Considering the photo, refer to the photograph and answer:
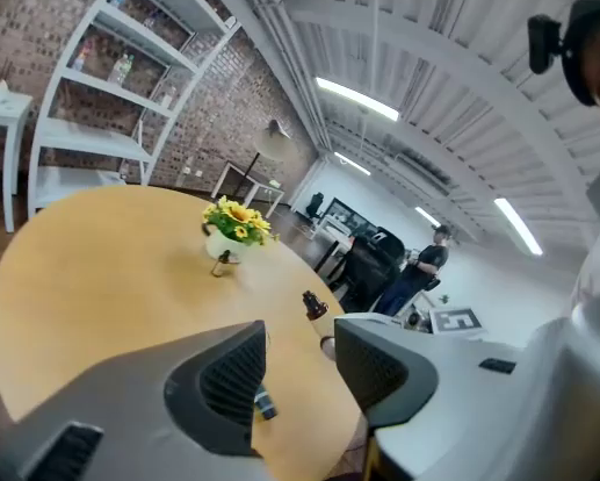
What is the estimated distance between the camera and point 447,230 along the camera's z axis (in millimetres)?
1966

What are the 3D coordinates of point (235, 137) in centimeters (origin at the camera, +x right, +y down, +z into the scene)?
(-106.9, -168.7, 250.8)

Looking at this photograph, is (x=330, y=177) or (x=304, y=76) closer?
(x=304, y=76)

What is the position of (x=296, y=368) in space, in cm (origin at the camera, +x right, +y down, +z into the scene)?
(-0.7, 28.9, 34.8)

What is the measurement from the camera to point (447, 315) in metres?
0.18

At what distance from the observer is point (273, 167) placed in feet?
13.46

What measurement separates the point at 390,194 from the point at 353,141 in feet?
6.61

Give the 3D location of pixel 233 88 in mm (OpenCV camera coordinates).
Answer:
(-912, -2091, 1845)

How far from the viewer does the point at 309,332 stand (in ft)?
1.57

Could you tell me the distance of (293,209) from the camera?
5.84 m

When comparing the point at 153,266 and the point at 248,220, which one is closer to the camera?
the point at 153,266

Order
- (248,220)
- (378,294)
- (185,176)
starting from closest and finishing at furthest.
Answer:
(248,220) → (378,294) → (185,176)

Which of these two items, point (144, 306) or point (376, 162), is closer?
point (144, 306)

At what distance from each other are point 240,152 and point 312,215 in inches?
127.30

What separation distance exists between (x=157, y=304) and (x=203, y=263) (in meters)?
0.19

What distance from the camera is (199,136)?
1956mm

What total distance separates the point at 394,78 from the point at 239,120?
2367mm

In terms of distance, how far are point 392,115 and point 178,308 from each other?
2503 mm

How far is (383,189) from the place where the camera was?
4.95 metres

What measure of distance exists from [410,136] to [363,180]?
8.850ft

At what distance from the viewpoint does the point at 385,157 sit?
3.54 metres

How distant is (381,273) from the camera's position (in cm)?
109.8

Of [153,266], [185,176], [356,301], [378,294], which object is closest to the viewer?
[153,266]
